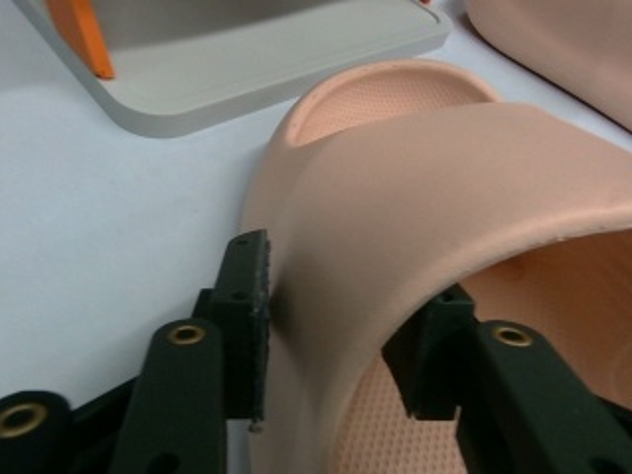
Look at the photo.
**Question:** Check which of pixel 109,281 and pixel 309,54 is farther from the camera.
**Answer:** Pixel 309,54

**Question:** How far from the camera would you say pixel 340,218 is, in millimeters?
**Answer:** Approx. 88mm

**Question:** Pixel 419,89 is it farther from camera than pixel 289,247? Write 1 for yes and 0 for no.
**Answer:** 1

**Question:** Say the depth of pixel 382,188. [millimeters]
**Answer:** Approx. 87mm

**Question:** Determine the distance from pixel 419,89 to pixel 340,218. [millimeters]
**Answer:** Approx. 112mm

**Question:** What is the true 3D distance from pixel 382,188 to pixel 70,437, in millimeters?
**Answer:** Approx. 67mm

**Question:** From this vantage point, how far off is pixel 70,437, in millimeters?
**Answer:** Approx. 54mm

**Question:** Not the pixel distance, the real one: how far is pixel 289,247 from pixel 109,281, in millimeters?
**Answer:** Approx. 66mm

